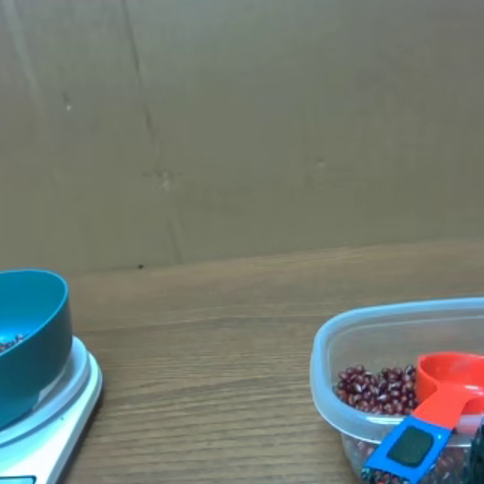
Along the gripper's pointing direction, the blue bowl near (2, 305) lies ahead of the fingertips by 12 inches.
Measured against the claw, the blue bowl lies left.
